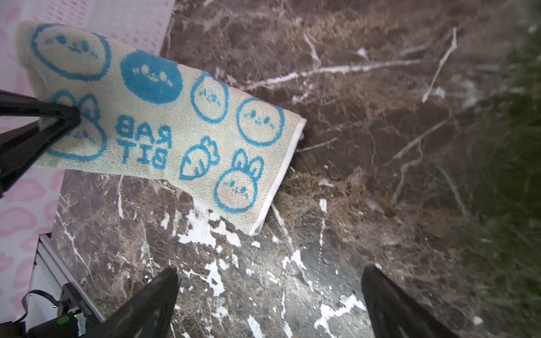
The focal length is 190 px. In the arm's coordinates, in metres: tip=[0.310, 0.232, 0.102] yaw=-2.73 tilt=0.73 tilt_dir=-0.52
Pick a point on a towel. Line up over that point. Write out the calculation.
Towel: pixel (168, 124)
Going straight down, the gripper lands at: (315, 235)
Offset right in the image ≈ -0.127 m
Offset up in the image ≈ 0.101 m
Image right, in the arm's axes = (cos(yaw), sin(yaw)) = (cos(-2.73), sin(-2.73)) = (-0.916, -0.400)
Image up, in the arm's axes = (-sin(yaw), cos(yaw)) = (0.400, -0.916)
Move = offset right × image right + offset up × image up = -0.127 × (-0.916, -0.400) + 0.101 × (0.400, -0.916) = (0.157, -0.042) m
Goal = tip + move = (0.310, 0.232) + (0.157, -0.042) = (0.467, 0.190) m
Distance to move = √(0.157² + (-0.042)²) = 0.163 m
Lined up already (within 0.02 m)? 0.163 ≥ 0.02, so no
